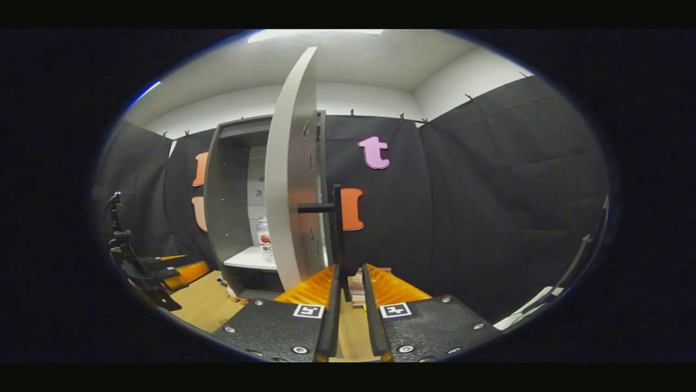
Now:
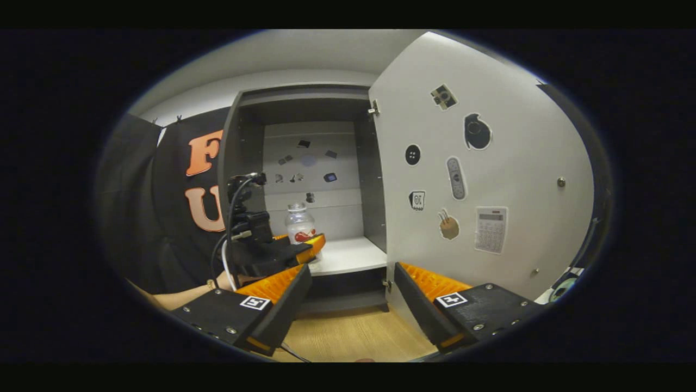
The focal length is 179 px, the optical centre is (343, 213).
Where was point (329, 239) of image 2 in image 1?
hidden
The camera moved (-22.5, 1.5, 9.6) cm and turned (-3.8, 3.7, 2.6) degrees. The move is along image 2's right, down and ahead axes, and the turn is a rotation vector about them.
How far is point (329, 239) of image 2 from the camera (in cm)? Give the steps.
Match in image 1: hidden, so can't triangulate
Depth by eye: about 78.5 cm
